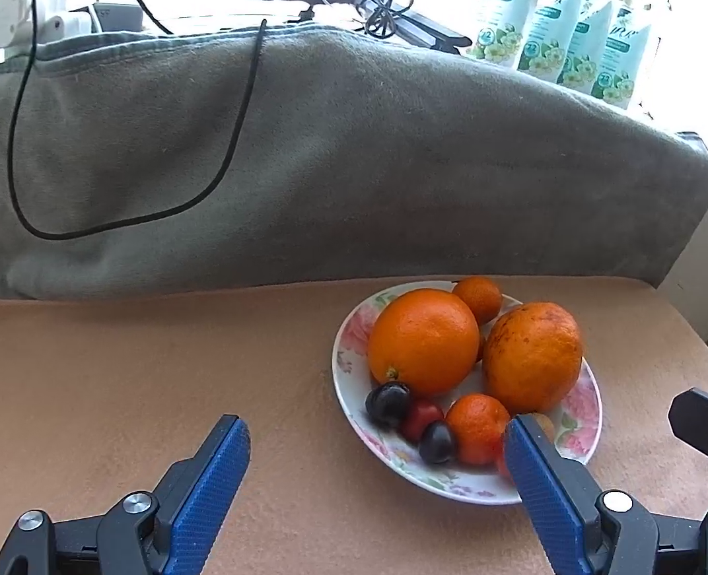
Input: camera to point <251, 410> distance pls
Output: 22.9 centimeters
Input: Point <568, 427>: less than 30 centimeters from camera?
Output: yes
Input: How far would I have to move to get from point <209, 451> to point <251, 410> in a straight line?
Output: 14.3 centimeters
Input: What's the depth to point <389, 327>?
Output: 22.5 centimeters
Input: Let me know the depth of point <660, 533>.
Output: 5.4 centimeters
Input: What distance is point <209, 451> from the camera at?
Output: 9.2 centimeters
